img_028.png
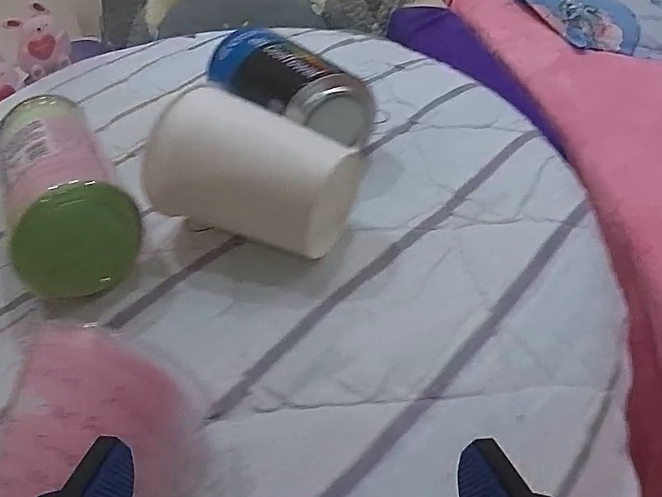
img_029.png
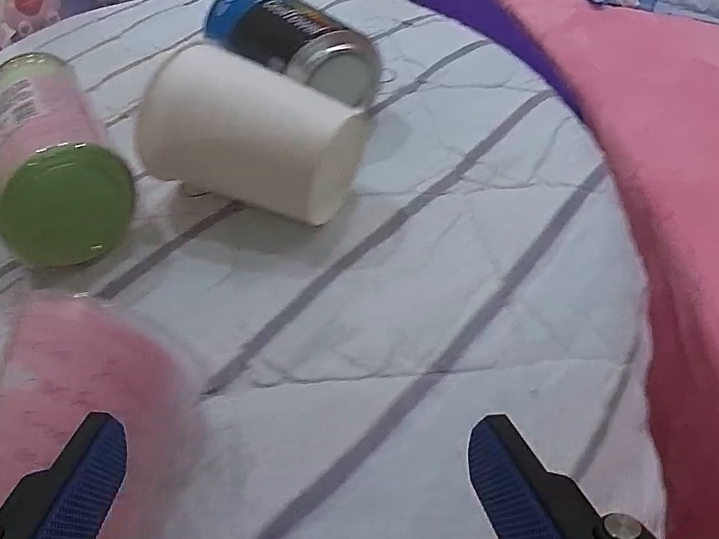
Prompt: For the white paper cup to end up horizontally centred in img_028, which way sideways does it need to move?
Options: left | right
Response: right

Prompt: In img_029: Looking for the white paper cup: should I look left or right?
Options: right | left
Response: left

